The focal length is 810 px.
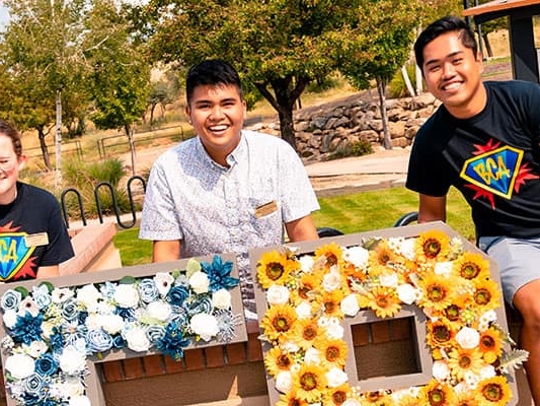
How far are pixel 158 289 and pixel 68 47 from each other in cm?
1922

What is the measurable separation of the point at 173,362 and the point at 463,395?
1.07m

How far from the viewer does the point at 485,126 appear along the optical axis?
323 cm

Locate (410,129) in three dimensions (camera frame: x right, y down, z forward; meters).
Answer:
(4.77, -2.49, 27.37)

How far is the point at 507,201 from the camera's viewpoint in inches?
128

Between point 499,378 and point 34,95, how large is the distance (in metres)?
21.9

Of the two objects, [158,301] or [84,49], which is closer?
[158,301]

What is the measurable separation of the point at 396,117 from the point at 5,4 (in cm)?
1363

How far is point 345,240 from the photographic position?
3016 mm

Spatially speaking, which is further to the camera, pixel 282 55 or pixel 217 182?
pixel 282 55

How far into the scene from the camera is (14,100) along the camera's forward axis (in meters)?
33.2

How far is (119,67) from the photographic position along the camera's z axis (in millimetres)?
21622

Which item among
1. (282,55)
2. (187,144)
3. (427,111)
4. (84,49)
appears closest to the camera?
(187,144)

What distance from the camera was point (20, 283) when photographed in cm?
300

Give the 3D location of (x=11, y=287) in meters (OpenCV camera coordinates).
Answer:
(-0.95, 0.31, 2.98)

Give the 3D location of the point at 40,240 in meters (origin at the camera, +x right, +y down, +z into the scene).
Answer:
(-0.94, 0.15, 3.32)

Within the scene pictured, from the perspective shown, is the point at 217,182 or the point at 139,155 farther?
the point at 139,155

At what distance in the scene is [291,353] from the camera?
9.46ft

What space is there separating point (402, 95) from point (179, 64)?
1404 centimetres

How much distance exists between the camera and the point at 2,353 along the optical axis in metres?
2.94

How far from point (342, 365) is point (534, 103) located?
1.28m

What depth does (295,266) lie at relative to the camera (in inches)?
116

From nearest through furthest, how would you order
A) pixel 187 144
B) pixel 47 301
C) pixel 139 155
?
pixel 47 301 → pixel 187 144 → pixel 139 155
